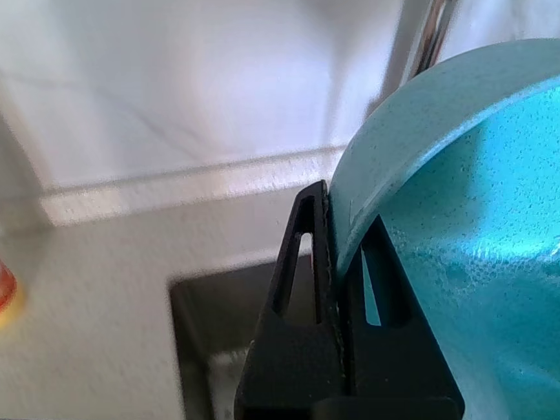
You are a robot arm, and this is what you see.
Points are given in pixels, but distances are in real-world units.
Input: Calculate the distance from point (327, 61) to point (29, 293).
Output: about 0.375 m
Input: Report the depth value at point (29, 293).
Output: about 0.411 m
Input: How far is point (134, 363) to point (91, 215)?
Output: about 0.187 m
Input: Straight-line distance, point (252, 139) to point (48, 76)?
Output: about 0.203 m
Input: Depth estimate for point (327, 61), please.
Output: about 0.429 m
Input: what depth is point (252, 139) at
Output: about 0.472 m
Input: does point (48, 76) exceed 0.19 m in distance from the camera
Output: yes
